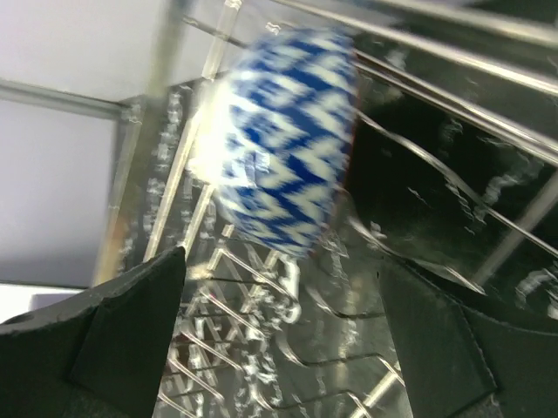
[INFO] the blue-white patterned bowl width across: 4.9 centimetres
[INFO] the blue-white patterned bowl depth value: 12.5 centimetres
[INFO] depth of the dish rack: 33.2 centimetres
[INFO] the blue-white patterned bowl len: 9.3 centimetres
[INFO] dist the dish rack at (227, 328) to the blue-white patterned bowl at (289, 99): 26.4 centimetres
